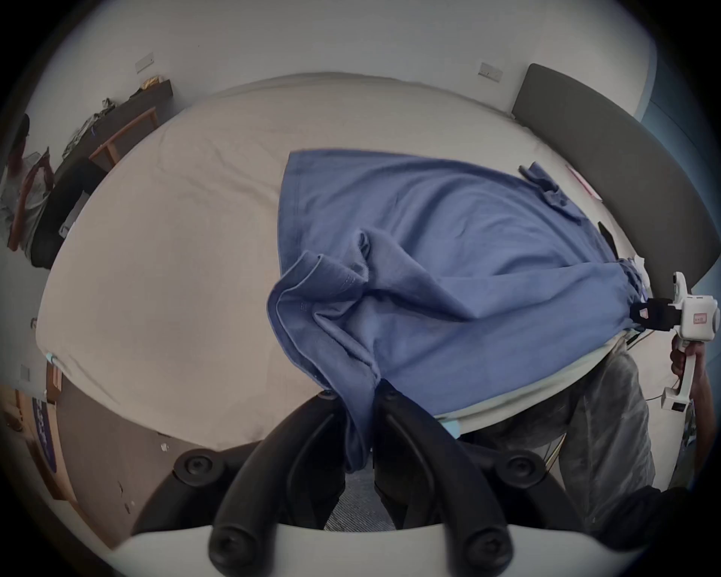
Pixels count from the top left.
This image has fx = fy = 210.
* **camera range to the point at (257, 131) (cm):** 32.4
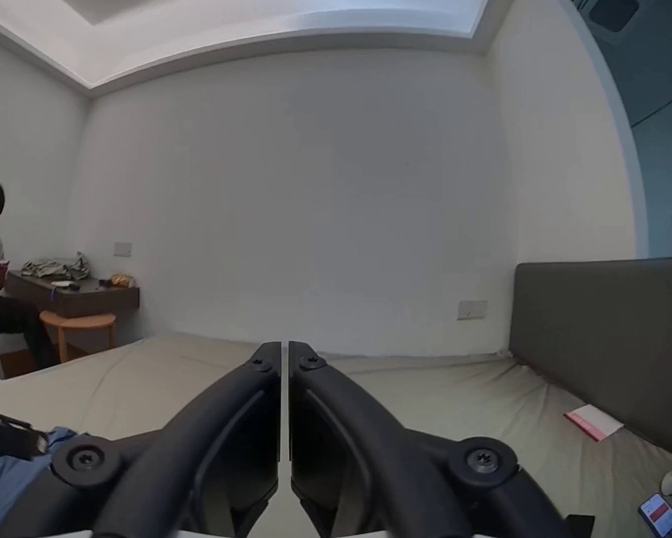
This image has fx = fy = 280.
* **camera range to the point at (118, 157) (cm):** 152.5
